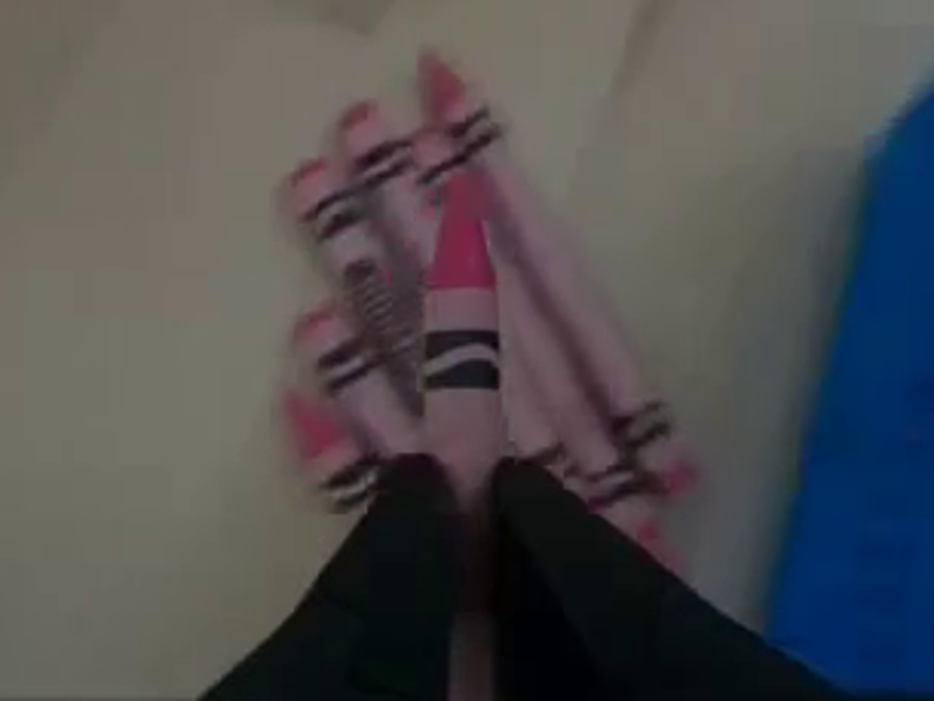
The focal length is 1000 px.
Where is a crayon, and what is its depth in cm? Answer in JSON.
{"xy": [460, 114], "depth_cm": 18.6}
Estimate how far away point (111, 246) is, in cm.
17.3
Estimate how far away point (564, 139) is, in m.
0.19
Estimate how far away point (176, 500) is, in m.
0.17
